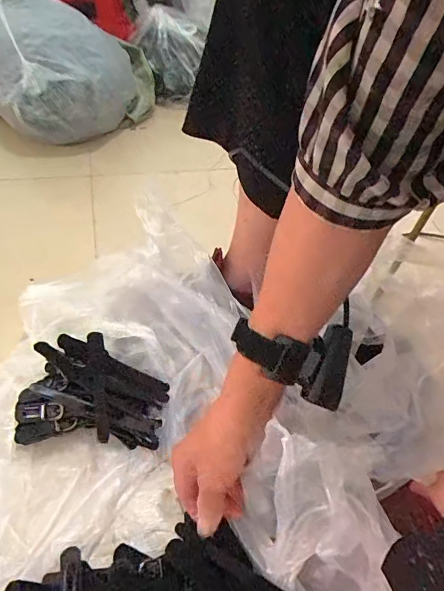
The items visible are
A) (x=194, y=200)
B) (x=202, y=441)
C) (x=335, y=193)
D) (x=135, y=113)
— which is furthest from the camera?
(x=135, y=113)

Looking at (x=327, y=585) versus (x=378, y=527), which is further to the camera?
(x=327, y=585)

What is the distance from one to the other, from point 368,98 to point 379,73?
0.047 ft

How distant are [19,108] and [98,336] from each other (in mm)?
495

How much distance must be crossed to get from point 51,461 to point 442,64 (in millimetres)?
453

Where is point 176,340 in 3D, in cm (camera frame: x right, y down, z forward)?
(-5.0, 5.0, 46.1)

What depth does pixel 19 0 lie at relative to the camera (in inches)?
23.90

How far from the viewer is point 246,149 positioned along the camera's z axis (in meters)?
0.401

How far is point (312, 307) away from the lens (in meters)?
0.310

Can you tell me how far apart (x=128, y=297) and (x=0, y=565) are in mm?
254

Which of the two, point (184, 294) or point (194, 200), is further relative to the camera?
point (194, 200)

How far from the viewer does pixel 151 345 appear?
1.505 ft

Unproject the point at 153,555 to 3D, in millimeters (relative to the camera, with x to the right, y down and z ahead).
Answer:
(-62, 234, 376)

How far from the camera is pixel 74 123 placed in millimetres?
736

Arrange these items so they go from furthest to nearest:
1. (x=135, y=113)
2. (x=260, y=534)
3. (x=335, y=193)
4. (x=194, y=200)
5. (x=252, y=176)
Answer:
1. (x=135, y=113)
2. (x=194, y=200)
3. (x=252, y=176)
4. (x=260, y=534)
5. (x=335, y=193)

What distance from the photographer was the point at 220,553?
1.175 feet

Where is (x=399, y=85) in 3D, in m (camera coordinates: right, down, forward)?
(0.097, -0.115, 0.225)

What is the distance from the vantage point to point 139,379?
17.55 inches

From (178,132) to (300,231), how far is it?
601 mm

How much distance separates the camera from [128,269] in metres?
0.411

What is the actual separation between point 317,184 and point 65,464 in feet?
1.176

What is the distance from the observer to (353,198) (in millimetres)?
273

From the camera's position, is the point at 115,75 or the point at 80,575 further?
the point at 115,75
